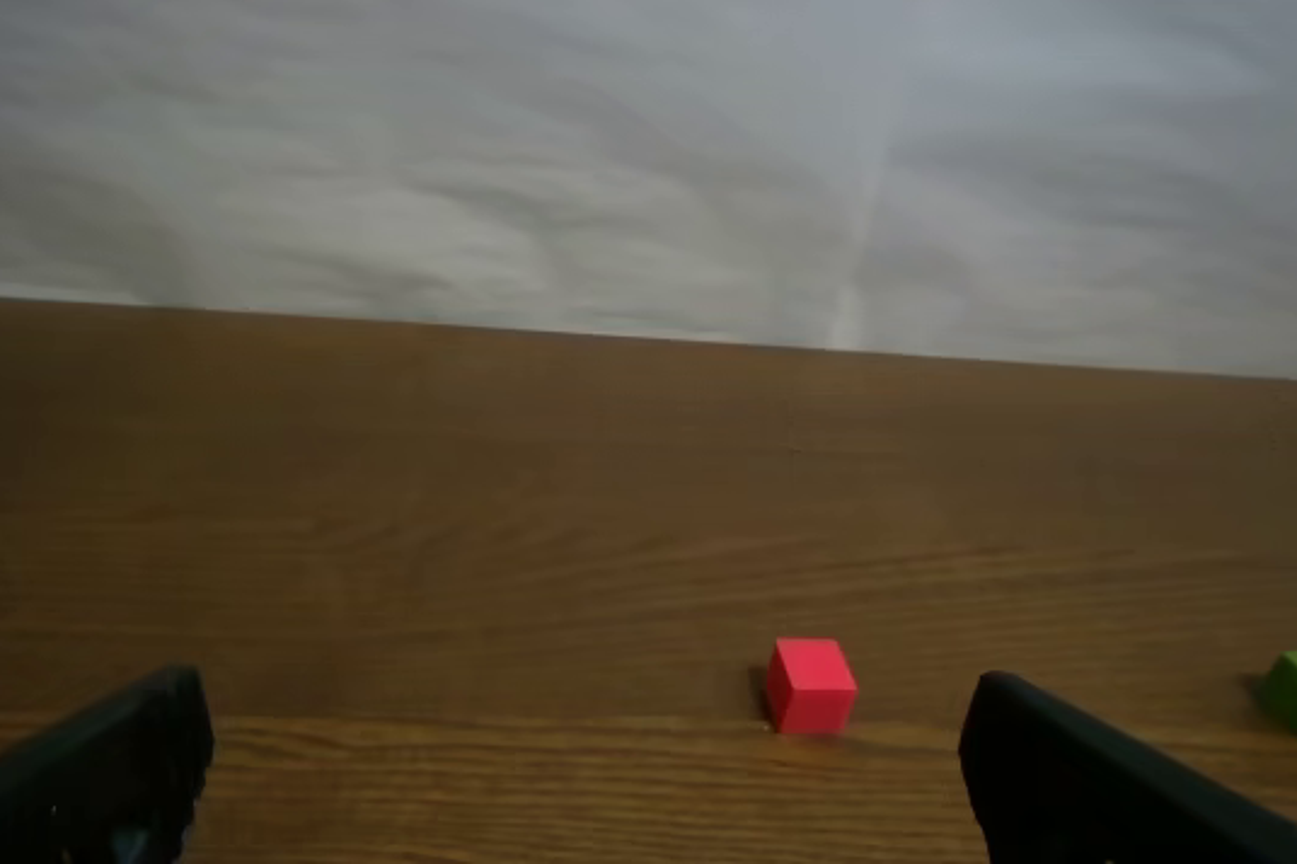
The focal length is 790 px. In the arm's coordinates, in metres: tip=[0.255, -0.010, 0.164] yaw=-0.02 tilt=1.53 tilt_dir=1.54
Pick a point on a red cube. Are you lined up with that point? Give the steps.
Red cube: at (811, 683)
Going straight down, the gripper lands: below the picture
Error right in the picture ≈ 0.101 m
Error up in the picture ≈ 0.154 m
Picture right, in the arm's axes = (cos(yaw), sin(yaw)) = (cos(-0.02), sin(-0.02)) = (1.000, -0.020)
Picture up, in the arm's axes = (-sin(yaw), cos(yaw)) = (0.020, 1.000)
Move = error right × picture right + error up × picture up = 0.101 × (1.000, -0.020) + 0.154 × (0.020, 1.000) = (0.104, 0.152) m
New position = tip + move = (0.255, -0.010) + (0.104, 0.152) = (0.359, 0.142) m
Length of the move = √(0.104² + 0.152²) = 0.184 m
Lined up (within 0.02 m)? 0.184 ≥ 0.02, so no
